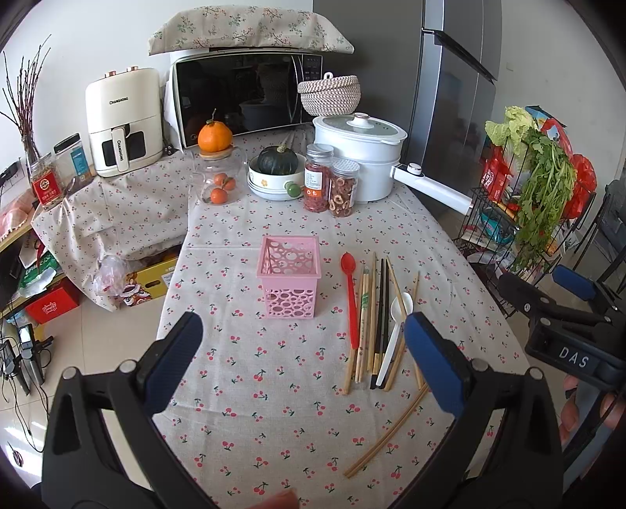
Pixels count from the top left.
The camera sees the white spoon at column 397, row 322 at a depth of 324 mm.
Relative to the camera, the white pot at column 359, row 152 sits at a depth of 477 mm.
The camera sees the pink perforated holder at column 288, row 280 at a depth of 285 mm.
Checking the red spoon at column 351, row 298 against the microwave at column 242, row 98, the one with less depth is the red spoon.
In terms of distance to the camera, between the point at column 137, row 175 and the point at column 228, row 349 the larger belongs to the point at column 137, row 175.
The squash at column 277, row 172 appears at a camera distance of 542 mm.
The squash at column 277, row 172 lies at a distance from the red spoon at column 351, row 298 of about 336 mm.
